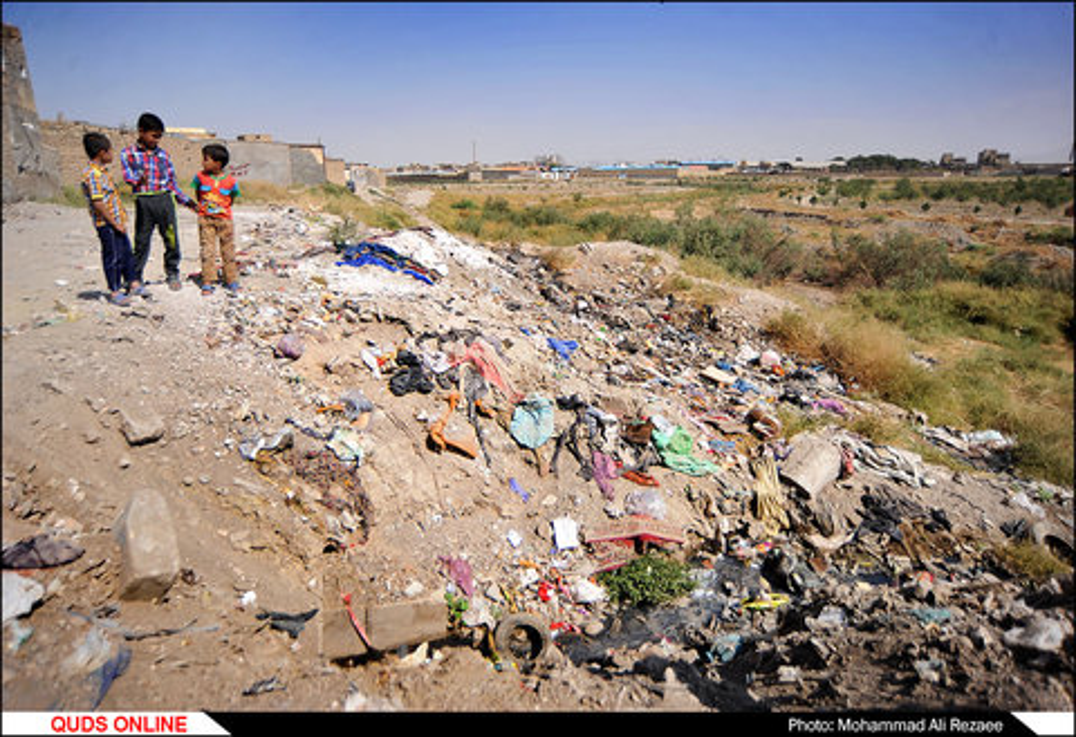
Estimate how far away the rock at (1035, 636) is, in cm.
230.3
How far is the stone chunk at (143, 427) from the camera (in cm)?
306.6
